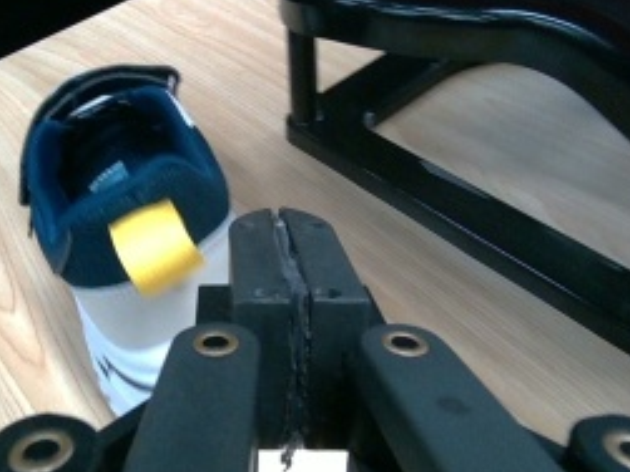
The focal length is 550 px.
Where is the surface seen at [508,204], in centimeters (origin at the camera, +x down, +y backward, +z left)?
(-1.5, -27.3, -8.9)

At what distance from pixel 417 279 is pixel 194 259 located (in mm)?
128

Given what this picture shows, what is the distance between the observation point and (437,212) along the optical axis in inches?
10.72

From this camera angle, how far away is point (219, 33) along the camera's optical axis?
41.8cm

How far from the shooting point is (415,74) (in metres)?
0.348

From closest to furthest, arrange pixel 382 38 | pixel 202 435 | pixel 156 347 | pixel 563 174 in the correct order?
1. pixel 202 435
2. pixel 156 347
3. pixel 382 38
4. pixel 563 174

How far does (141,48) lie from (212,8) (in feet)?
0.246

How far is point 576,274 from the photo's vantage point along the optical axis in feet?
0.805

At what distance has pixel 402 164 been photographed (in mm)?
294

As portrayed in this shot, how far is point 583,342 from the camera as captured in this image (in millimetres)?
238

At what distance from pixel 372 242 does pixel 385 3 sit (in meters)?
0.111

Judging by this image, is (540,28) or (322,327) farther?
(540,28)

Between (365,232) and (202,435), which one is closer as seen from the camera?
(202,435)

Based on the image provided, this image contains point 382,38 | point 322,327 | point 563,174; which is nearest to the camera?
point 322,327

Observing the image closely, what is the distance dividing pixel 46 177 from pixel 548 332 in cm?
20.8

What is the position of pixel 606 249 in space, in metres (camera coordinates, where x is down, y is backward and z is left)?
(0.006, -0.269, -0.129)

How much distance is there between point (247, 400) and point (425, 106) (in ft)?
1.006

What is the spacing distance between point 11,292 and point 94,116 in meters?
0.116

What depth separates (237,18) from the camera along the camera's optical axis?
43.3 centimetres

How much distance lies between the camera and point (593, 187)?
294 mm

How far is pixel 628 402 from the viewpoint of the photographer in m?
0.221

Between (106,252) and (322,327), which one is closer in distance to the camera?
(322,327)

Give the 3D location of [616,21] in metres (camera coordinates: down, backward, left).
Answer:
(-0.067, -0.184, -0.092)
